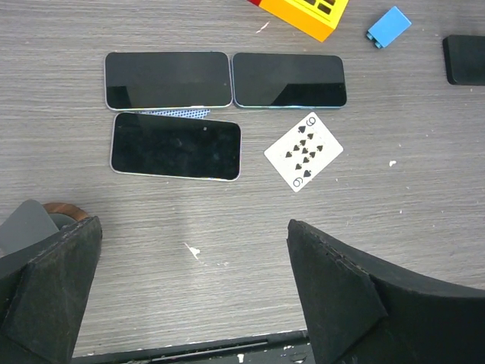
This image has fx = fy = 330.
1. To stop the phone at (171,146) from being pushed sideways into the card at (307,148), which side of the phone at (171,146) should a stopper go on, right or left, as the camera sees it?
right
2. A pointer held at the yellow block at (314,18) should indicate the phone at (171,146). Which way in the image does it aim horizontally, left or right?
left
